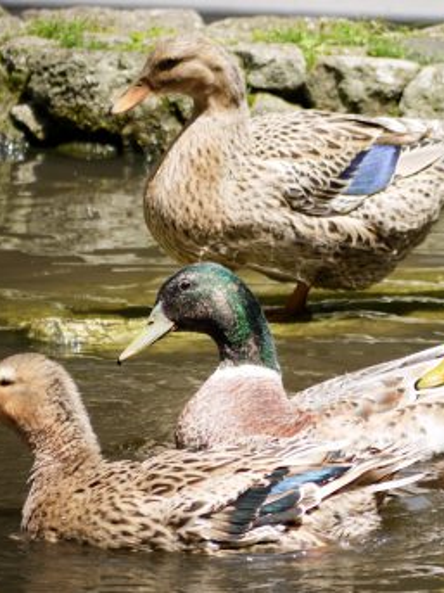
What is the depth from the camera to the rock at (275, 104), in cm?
1331.2
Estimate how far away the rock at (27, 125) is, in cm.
1418.0
